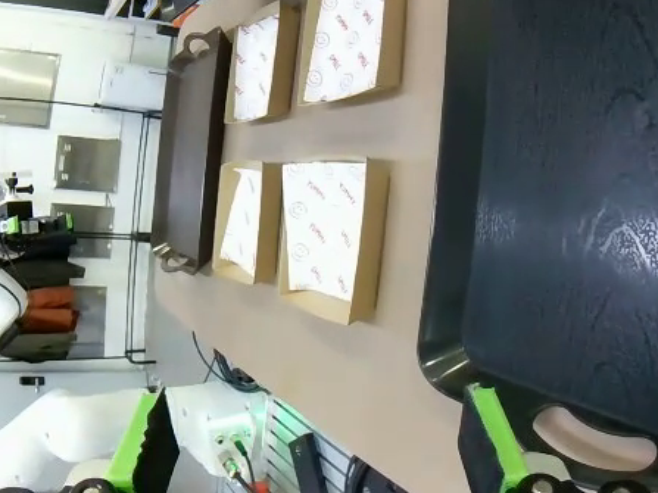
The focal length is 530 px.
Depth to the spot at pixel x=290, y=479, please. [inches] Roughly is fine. 33
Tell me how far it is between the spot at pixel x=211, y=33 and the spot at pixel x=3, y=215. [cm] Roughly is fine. 46
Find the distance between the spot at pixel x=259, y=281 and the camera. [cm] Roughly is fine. 61
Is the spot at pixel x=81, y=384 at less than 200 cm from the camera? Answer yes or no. No
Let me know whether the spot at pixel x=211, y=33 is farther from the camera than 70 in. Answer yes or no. No
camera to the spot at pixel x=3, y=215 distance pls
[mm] 775
